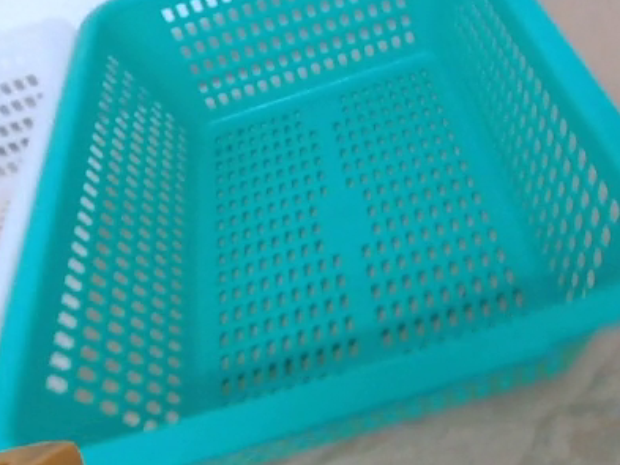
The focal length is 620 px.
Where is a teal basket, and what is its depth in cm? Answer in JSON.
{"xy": [344, 202], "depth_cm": 39.5}
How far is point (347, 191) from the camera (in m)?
0.401
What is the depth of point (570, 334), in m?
0.193
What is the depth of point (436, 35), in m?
0.454
